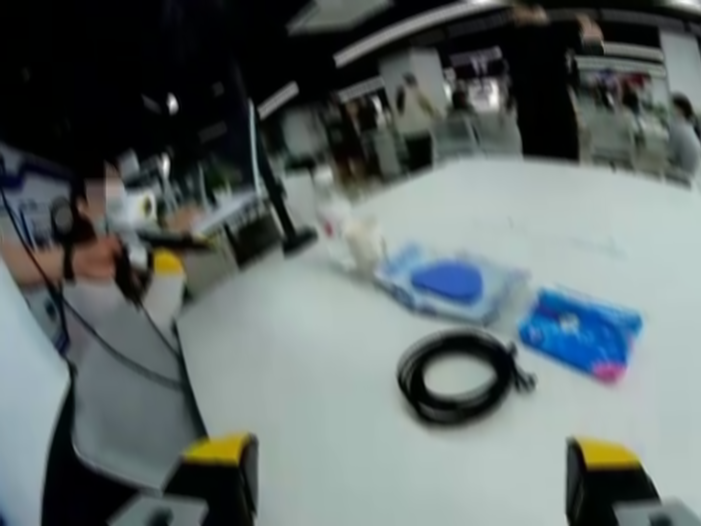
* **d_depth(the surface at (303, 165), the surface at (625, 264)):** 440.2cm
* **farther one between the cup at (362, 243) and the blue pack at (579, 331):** The cup
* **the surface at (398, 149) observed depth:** 364.7cm
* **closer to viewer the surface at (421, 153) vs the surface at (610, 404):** The surface at (610, 404)
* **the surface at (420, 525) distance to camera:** 14.7cm
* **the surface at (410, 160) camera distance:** 318.4cm
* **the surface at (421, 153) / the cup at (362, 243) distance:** 293.8cm
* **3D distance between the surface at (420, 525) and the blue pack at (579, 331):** 24.5cm
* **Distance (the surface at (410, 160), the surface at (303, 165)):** 213.7cm
